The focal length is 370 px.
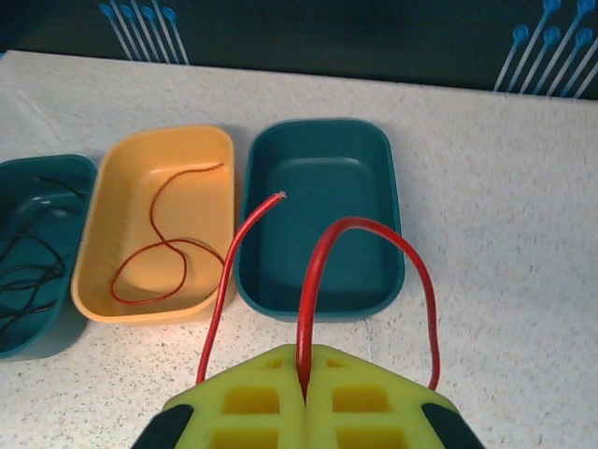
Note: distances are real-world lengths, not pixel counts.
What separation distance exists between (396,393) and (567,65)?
1.965 ft

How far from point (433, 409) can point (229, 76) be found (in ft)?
2.052

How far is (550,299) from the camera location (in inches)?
15.07

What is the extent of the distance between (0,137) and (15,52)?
22.8cm

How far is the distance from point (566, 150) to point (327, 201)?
0.324 meters

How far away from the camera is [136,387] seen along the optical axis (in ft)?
1.217

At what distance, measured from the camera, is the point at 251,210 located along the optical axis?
16.23 inches

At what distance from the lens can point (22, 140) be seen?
1.851 ft

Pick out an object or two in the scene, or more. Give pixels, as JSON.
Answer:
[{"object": "black cables", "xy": [28, 271]}]

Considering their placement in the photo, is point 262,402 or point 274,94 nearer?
point 262,402

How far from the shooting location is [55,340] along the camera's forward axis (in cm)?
36.0

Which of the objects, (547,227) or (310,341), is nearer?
(310,341)

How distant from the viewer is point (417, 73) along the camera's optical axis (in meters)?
0.550

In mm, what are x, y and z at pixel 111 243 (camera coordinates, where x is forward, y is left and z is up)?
(428, 222, -18)

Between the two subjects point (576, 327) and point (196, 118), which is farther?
point (196, 118)

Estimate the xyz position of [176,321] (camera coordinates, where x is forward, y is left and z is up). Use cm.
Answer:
(37.4, 12.7, -9.5)

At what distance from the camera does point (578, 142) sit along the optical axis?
48.1 centimetres

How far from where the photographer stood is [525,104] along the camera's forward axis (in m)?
0.522
